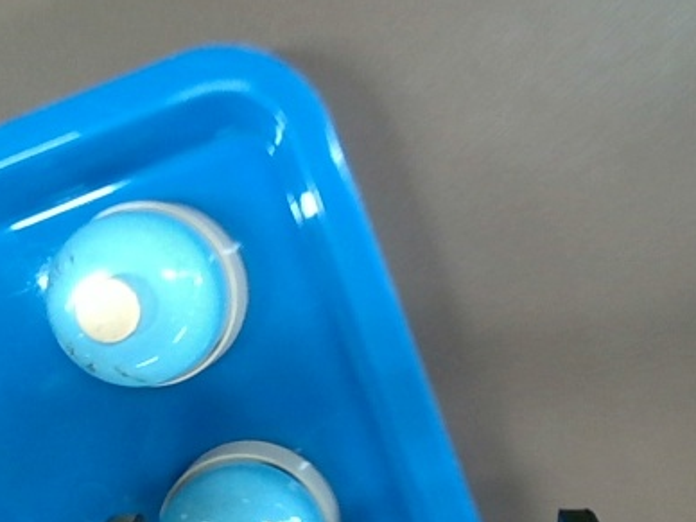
From this vantage point, how far off is the point at x=321, y=318? No need to be exact. Answer: roughly 248 mm
Tell me how far into the scene the point at x=447, y=173 sits, measured from the camera. No need to be exact. Answer: roughly 241 mm
Along the viewing direction, how far away is the point at x=463, y=438? No need to be exact. Answer: roughly 248 mm
In this picture, how far from the camera is the point at x=203, y=42? No need to be exact. Answer: roughly 248 mm
What is the distance between the point at x=463, y=438 and the point at x=447, y=173, measured point to point? No need to be exact. Answer: roughly 95 mm
